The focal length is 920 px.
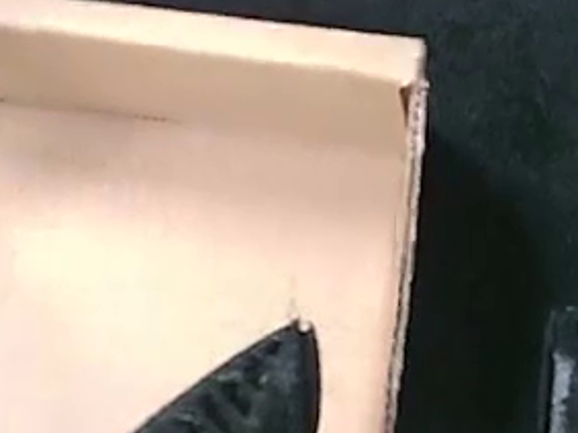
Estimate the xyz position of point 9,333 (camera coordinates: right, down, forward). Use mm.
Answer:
(-58, 24, 200)

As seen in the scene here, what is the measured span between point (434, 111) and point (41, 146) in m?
0.083

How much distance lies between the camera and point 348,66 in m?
0.139

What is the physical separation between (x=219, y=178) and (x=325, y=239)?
26mm

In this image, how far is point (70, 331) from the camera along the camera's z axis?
0.197 meters

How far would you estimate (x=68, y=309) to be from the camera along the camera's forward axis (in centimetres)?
19.8

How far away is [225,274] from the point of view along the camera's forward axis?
19.3cm

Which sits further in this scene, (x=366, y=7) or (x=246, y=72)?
(x=366, y=7)

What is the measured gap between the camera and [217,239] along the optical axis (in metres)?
0.194

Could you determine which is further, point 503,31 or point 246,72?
point 503,31

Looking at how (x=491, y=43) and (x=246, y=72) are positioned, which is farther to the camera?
(x=491, y=43)

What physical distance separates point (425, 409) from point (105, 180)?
0.082 metres

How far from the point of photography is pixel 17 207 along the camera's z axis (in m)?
0.202

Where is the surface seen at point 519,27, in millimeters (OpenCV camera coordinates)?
(49, -40, 193)

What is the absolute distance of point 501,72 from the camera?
0.192 metres

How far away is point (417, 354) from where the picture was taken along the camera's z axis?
0.617 ft

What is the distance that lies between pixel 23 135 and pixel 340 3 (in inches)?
2.87
